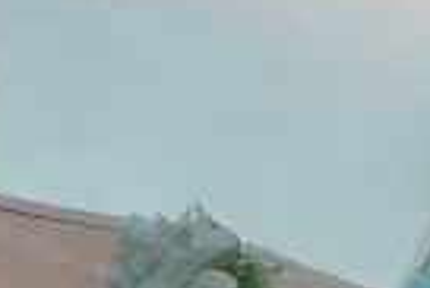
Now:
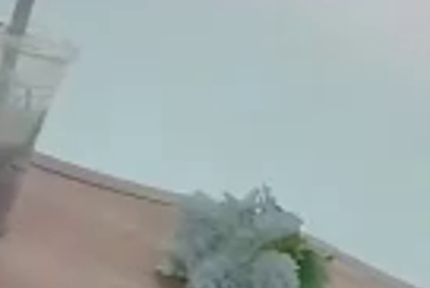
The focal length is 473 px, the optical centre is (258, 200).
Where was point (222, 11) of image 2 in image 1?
[154, 24]
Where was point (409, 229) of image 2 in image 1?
[361, 229]
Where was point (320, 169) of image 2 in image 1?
[267, 176]
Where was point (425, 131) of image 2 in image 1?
[368, 130]
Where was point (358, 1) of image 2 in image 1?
[291, 6]
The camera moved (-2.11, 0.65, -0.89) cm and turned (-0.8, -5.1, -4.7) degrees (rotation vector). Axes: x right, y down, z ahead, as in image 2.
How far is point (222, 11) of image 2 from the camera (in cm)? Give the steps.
Same point in image 1: (154, 24)
Lens distortion: too large to triangulate
Depth by eye ≈ 79.4 cm
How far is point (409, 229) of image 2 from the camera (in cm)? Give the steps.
Same point in image 1: (361, 229)
Lens distortion: small
With the camera's turn undone = (361, 229) rotated by (0.8, 5.1, 4.7) degrees = (403, 233)
Parallax in x = 403 - 409 = -6 px, too small to triangulate
Depth by eye ≈ 107.8 cm
